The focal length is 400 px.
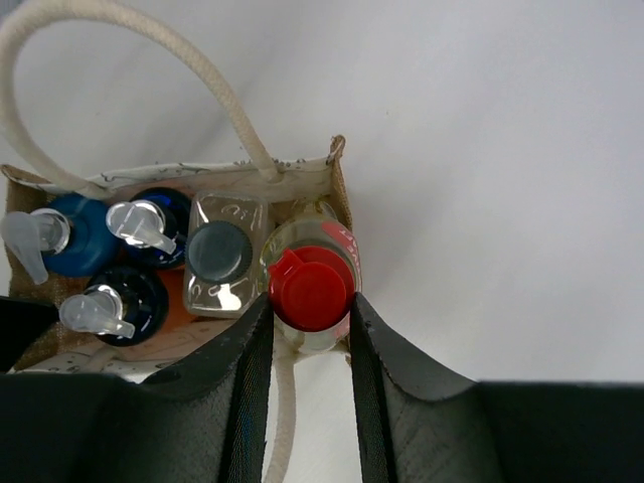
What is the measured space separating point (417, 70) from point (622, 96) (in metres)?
0.213

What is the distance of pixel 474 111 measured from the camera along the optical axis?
0.400 m

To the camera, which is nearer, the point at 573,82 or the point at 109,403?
the point at 109,403

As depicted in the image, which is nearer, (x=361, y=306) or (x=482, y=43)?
(x=361, y=306)

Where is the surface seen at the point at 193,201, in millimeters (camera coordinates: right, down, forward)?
(-77, -26, 235)

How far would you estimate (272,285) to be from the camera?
0.130 meters

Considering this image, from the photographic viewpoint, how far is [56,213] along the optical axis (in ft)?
0.758

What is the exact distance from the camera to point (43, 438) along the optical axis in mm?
31

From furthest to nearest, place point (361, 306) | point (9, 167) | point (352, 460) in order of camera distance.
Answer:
point (352, 460), point (9, 167), point (361, 306)

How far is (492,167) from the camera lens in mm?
397

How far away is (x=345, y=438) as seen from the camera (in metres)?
0.386

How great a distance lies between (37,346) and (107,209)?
0.094m

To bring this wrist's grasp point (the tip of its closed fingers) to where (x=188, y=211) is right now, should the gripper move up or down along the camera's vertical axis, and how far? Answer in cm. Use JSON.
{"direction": "up", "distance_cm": 4.2}

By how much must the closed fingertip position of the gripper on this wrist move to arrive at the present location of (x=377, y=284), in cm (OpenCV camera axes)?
(5.9, 1.9, 24.3)

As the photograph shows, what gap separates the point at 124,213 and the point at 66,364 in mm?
106

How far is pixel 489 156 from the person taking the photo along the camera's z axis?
1.304 feet

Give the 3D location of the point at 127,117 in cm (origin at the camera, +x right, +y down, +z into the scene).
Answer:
(-20.0, -13.1, 40.1)

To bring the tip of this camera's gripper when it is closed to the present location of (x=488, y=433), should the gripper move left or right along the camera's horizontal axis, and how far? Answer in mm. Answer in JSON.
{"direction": "right", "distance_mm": 17}

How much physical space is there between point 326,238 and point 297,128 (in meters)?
0.262

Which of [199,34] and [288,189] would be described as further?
[199,34]

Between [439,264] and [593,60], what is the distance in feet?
0.870

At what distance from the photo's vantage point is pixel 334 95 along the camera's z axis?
40.2cm

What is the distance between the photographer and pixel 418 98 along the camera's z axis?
0.401 meters

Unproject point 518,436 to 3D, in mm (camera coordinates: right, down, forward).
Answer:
(16, 15, 31)

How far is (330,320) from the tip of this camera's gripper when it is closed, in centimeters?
2.3

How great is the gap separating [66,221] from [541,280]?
0.407 m

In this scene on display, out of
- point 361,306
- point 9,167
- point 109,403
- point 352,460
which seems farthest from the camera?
point 352,460
